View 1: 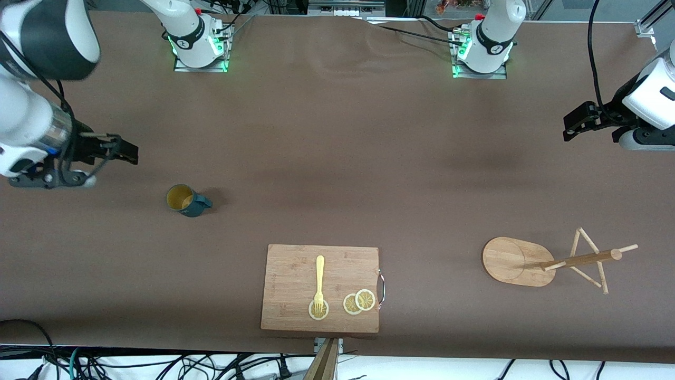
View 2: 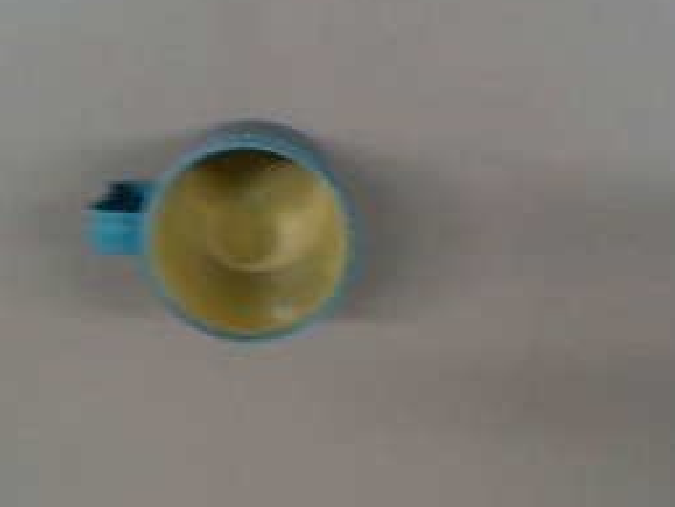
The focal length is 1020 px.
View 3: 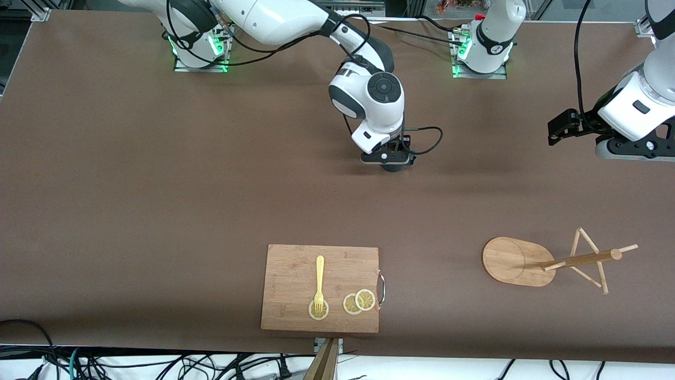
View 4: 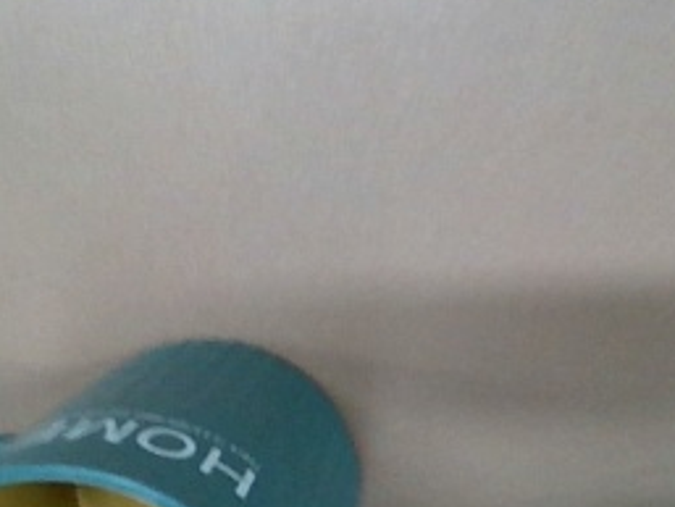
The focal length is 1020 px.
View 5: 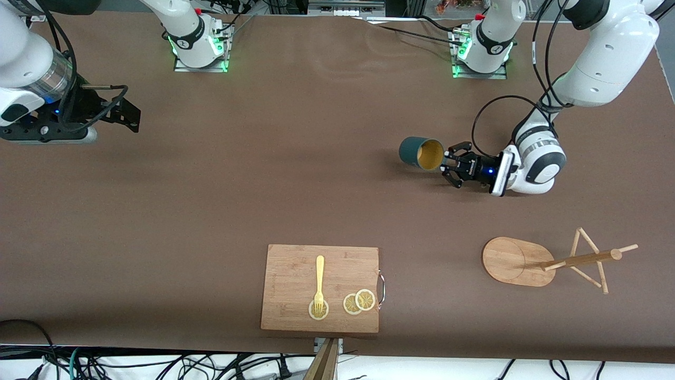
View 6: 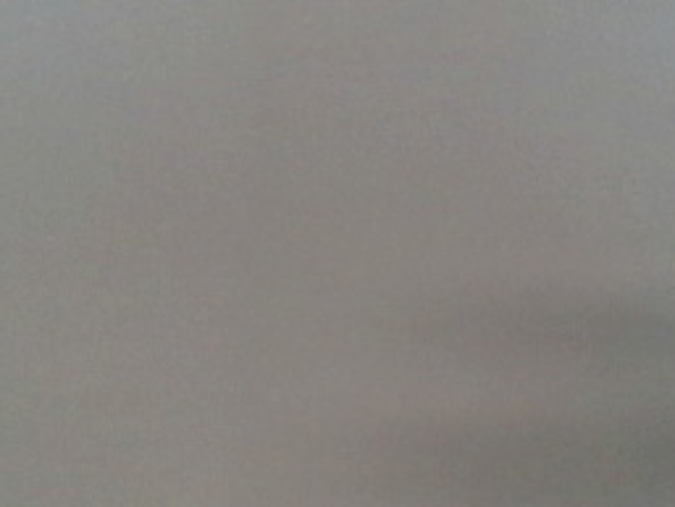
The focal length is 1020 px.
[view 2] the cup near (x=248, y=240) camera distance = 49 cm.
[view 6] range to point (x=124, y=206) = 56 cm.
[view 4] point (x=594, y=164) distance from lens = 23 cm.
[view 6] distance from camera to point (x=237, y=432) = 58 cm.
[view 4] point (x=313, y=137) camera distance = 24 cm.
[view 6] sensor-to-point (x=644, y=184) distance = 57 cm.
